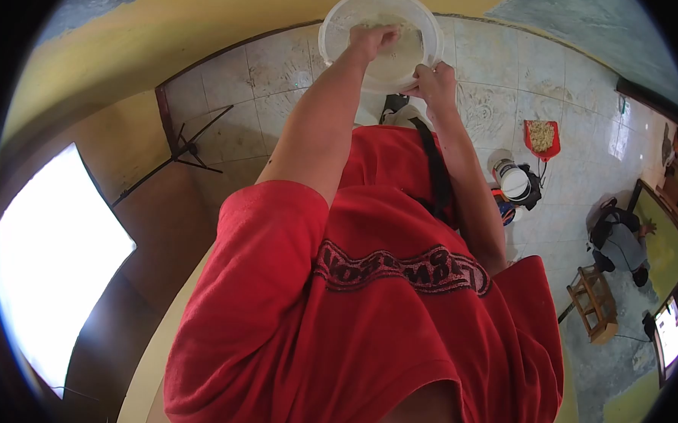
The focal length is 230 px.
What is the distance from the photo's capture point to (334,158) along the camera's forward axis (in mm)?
226

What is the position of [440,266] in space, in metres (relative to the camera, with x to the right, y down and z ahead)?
(0.097, 0.053, 0.205)

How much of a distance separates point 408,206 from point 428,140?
20.9 centimetres

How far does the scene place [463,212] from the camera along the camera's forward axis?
0.336m

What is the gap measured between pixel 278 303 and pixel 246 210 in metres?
0.079

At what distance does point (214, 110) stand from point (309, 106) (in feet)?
4.756

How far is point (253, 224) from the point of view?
0.557ft

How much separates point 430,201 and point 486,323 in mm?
222

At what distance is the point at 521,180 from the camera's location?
0.997 metres

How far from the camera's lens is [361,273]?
217 millimetres

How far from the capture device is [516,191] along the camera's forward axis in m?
1.024

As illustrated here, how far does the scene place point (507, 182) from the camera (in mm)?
1038

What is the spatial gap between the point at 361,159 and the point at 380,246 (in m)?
0.183

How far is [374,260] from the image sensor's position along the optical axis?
0.736ft

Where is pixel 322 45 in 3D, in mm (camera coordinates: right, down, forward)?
(-33, -298, 340)

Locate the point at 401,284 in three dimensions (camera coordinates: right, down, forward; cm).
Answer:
(5.3, 6.2, 18.6)

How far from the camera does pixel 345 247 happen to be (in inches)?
9.73
